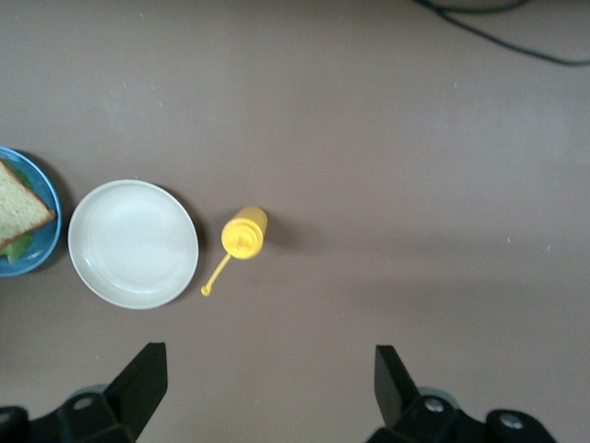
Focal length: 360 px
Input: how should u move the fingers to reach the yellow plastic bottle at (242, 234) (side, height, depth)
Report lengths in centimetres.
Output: left 4.8, then up 1.8, then forward 24.3
